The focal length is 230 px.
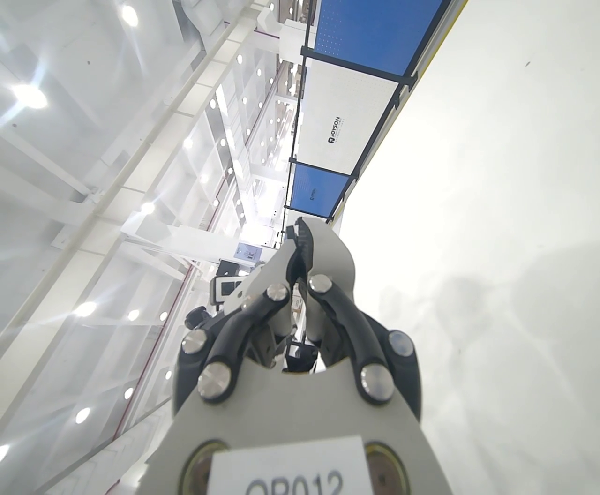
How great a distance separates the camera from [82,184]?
4.741 metres

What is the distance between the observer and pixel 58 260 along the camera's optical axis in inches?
169.31

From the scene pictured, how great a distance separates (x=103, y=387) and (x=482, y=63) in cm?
861.5

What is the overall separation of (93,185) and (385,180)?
7.044 m

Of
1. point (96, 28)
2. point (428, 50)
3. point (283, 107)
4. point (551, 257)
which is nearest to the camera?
point (551, 257)

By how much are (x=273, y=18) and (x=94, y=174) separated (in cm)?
813.9

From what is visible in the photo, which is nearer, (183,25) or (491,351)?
(491,351)

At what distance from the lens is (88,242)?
4.727 metres

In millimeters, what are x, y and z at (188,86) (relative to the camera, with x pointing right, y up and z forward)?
(-3530, 4704, 6427)

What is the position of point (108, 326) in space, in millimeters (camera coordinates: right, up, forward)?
(-4992, -2273, 5344)

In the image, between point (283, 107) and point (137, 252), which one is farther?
point (283, 107)

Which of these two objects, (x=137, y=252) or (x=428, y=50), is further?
(x=137, y=252)

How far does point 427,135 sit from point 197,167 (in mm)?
7936

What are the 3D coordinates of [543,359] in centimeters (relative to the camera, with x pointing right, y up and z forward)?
(13.3, -6.7, 11.6)

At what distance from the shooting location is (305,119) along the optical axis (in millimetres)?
2498

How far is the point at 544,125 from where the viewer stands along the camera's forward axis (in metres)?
0.147

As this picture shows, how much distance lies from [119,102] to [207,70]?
2974mm

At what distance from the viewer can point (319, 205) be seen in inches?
152.35

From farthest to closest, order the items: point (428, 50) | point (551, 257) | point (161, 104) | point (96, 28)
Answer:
point (161, 104)
point (96, 28)
point (428, 50)
point (551, 257)

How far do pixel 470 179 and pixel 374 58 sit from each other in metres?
2.367

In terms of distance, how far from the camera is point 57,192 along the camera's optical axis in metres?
4.377

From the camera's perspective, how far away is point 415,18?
1.642 metres

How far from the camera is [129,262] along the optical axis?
5530 millimetres
